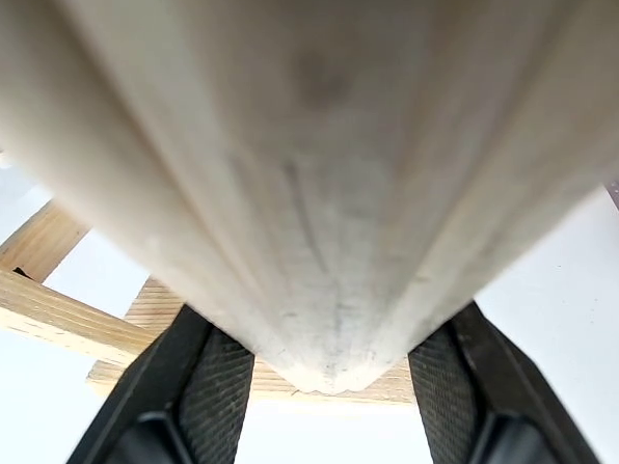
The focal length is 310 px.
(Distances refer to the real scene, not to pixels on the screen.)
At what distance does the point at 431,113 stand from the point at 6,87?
4.8 cm

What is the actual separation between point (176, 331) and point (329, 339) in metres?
0.032

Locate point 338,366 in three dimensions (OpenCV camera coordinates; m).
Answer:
(0.007, 0.034, 0.078)

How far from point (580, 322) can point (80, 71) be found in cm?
29.6

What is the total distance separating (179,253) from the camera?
0.053 m

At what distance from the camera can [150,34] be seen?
34mm

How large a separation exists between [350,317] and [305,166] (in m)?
0.035

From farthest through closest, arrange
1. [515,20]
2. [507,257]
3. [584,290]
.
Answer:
[584,290] > [507,257] > [515,20]

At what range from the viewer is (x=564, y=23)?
32mm

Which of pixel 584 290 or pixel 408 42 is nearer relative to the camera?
pixel 408 42

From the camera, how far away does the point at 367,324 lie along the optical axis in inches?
2.52

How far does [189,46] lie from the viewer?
3.4 cm

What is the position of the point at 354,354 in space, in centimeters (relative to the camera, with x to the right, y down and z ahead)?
(1.1, 2.9, 7.3)

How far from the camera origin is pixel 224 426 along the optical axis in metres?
0.067

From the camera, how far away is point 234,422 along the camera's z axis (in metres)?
0.072

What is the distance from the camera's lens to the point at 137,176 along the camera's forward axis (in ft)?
0.142

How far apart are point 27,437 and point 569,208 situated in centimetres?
31.0

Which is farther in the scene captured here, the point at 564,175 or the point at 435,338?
the point at 435,338

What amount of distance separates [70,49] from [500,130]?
49 mm

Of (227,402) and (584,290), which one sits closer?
(227,402)

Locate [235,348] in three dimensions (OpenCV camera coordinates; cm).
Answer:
(-1.7, 2.7, 7.2)

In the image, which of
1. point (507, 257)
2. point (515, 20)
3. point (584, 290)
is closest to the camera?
point (515, 20)

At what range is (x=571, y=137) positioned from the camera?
4.0cm
